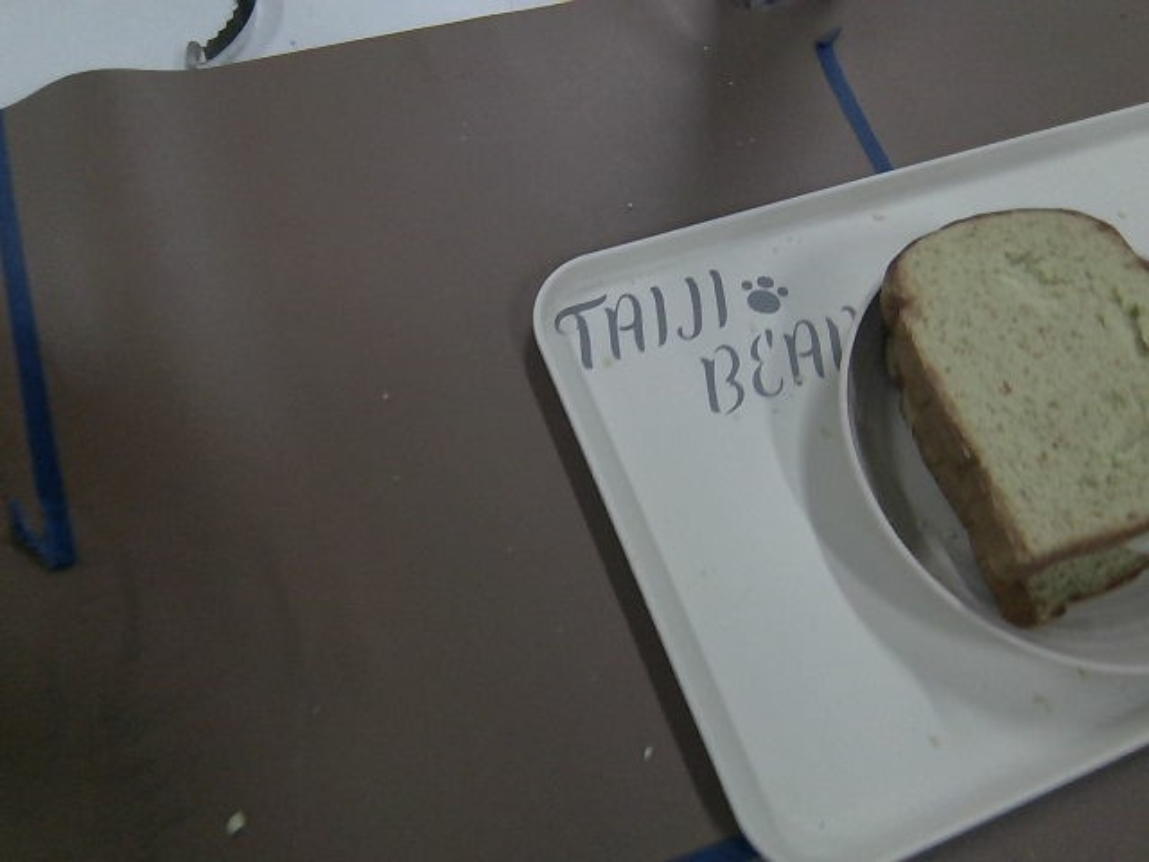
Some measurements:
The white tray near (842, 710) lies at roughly 31cm from the camera.
